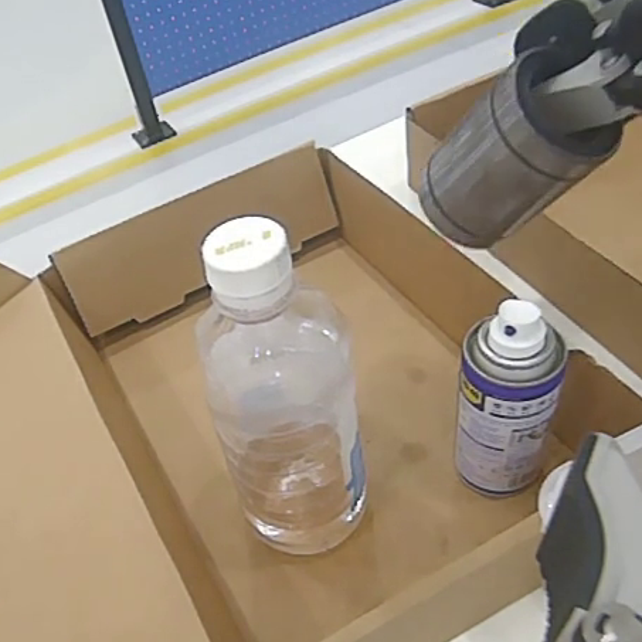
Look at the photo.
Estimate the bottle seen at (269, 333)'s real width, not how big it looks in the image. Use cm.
That'd be about 5.8 cm.
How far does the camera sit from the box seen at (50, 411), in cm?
Approximately 37.3 cm.
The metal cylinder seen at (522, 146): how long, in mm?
About 81 mm, I think.
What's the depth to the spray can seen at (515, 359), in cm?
28.1 cm from the camera.
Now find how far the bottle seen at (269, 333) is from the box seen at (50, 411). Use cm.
The distance is about 17.0 cm.
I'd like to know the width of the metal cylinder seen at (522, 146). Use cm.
4.8 cm
